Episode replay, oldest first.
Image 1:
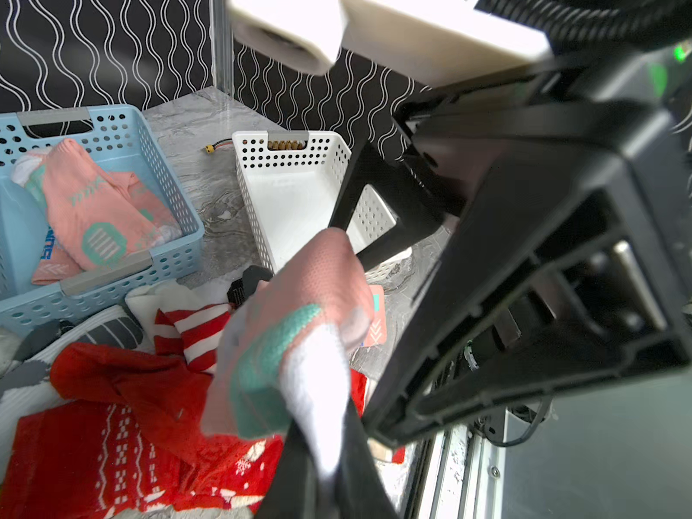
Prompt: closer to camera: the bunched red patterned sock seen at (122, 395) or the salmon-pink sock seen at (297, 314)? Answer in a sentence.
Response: The nearer one is the salmon-pink sock.

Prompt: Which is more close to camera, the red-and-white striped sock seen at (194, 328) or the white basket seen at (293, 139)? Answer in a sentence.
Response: I'd say the red-and-white striped sock.

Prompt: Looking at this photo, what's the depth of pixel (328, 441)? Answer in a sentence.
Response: It's 0.070 m away.

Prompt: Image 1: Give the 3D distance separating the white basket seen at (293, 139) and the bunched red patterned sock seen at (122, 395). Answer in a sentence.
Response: That's roughly 0.441 m.

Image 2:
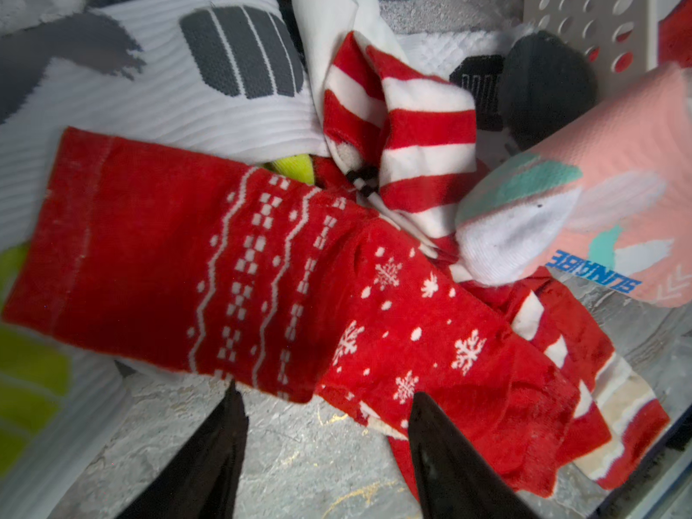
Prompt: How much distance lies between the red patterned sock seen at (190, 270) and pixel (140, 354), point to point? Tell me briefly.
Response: About 0.036 m.

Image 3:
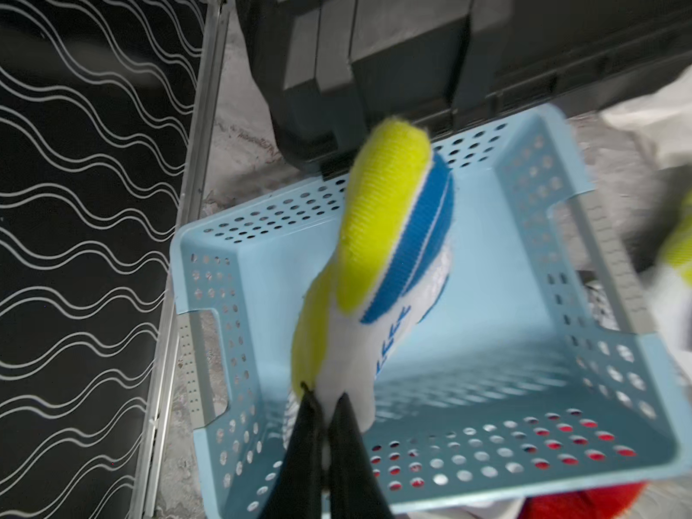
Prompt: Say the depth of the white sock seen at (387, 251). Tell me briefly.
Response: Looks like 0.089 m.

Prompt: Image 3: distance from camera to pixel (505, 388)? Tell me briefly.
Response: Roughly 0.252 m.

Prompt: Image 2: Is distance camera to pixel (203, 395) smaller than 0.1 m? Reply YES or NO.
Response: NO

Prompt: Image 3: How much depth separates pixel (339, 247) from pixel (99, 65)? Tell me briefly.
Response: 0.137 m farther.

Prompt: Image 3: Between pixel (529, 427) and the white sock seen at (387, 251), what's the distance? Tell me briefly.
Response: Around 0.208 m, point to point.

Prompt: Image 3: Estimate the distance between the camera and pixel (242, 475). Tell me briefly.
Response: Roughly 0.230 m from the viewpoint.

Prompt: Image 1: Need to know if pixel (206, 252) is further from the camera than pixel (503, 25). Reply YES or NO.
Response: YES

